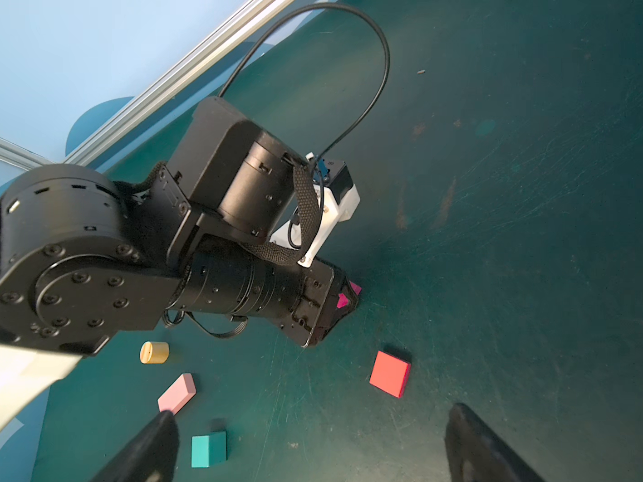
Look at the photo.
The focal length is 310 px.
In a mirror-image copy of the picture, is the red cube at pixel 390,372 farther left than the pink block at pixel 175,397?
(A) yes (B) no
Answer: (A) yes
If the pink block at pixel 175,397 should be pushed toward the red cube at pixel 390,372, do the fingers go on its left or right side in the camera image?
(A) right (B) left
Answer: (B) left
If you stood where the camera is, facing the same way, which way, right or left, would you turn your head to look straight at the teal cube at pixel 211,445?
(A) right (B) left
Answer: (B) left
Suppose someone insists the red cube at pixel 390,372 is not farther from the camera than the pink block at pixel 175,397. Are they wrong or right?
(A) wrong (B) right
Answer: (B) right
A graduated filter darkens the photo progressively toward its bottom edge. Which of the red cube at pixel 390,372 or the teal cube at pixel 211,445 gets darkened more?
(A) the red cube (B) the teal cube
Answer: (B) the teal cube
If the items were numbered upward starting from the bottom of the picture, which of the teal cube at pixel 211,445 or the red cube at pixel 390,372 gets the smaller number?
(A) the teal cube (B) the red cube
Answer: (A) the teal cube
